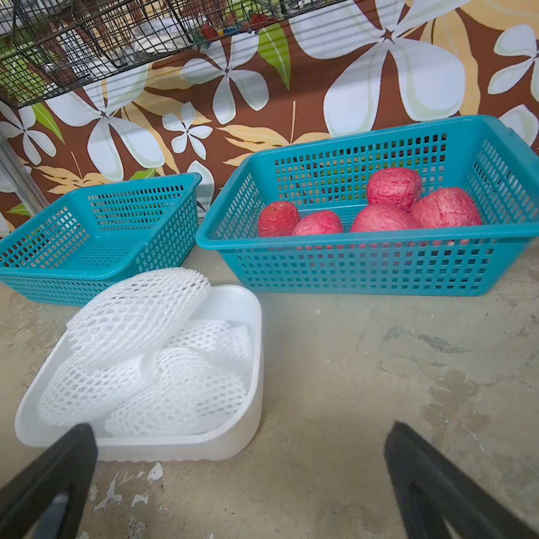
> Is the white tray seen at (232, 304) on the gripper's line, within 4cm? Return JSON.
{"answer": false}
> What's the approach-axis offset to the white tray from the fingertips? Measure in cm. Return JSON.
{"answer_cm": 23.2}
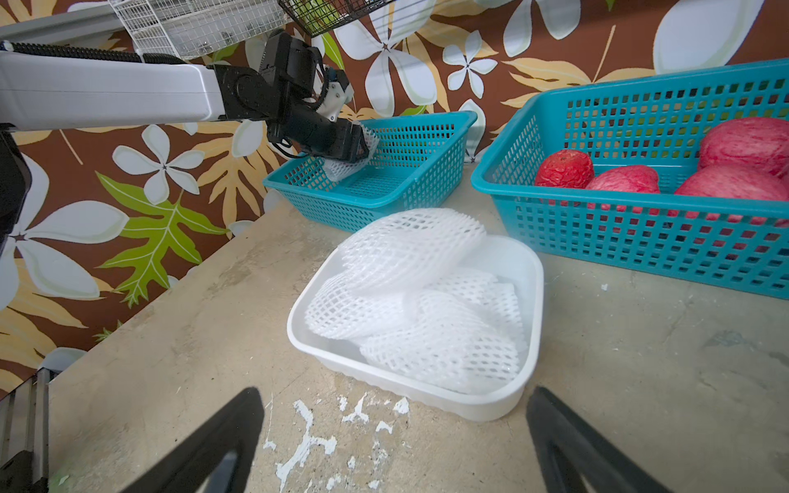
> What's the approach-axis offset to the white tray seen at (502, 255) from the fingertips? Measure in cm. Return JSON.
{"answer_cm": 19.2}
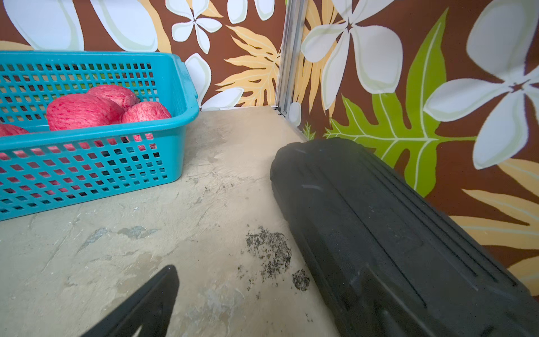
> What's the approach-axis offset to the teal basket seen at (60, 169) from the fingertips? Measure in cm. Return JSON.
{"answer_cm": 10.4}
